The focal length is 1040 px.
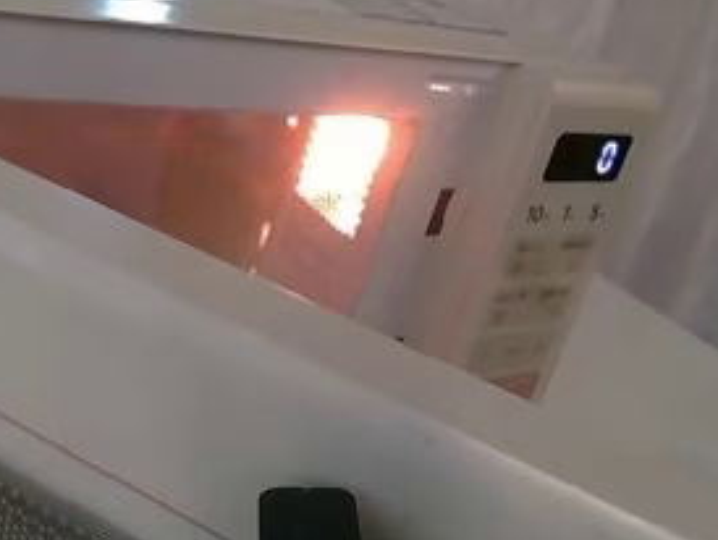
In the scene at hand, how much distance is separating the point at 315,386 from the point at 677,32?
1.06 metres

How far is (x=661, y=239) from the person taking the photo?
134.1 cm

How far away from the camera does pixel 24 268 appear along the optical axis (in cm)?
18.2

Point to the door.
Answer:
(56, 386)

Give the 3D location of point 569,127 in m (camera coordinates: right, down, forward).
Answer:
(0.089, -0.062, 0.453)

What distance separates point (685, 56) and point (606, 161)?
755 mm

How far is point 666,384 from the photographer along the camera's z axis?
0.80 meters

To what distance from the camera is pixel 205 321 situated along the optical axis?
178 mm

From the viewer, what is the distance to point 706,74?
1.22 m

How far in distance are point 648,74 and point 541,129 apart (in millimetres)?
750

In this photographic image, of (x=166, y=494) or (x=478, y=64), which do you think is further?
(x=478, y=64)

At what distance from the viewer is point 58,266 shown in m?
0.18

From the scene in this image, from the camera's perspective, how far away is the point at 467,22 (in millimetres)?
487

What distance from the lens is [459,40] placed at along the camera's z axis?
0.45 m

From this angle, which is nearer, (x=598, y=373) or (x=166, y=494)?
(x=166, y=494)

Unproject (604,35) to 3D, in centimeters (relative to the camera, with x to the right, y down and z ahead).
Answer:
(24.3, -23.6, 105.0)

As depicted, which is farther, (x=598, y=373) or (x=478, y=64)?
(x=598, y=373)

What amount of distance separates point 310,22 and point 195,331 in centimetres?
24.1
